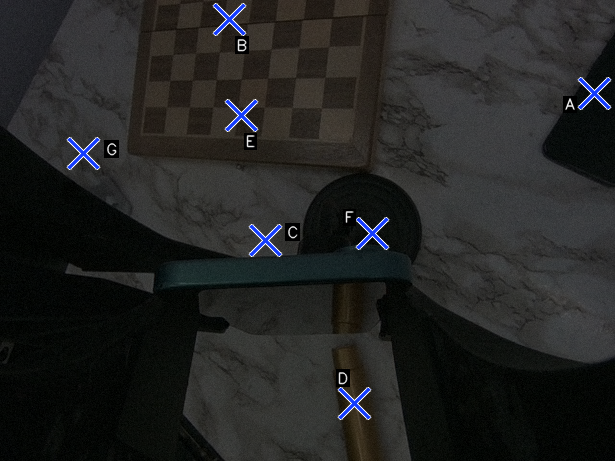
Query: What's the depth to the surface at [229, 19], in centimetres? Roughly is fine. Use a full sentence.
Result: The camera is separated from the surface at [229, 19] by 40 cm.
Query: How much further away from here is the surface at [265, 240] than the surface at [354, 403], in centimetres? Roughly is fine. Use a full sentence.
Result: The surface at [265, 240] sits deeper in the scene than the surface at [354, 403], by 7 cm.
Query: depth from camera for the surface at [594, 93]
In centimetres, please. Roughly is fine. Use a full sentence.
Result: Along the camera's viewing axis, the surface at [594, 93] is 31 cm out.
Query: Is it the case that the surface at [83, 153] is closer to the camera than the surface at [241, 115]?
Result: no
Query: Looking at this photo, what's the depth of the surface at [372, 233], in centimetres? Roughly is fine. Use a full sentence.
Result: The surface at [372, 233] is at a depth of 35 cm.
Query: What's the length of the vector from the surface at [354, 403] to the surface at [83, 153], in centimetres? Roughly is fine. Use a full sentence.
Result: Taking depth into account, the surface at [354, 403] and the surface at [83, 153] are 46 cm apart.
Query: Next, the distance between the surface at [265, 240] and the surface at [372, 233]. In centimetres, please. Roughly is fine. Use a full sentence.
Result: The direct distance between the surface at [265, 240] and the surface at [372, 233] works out to 12 cm.
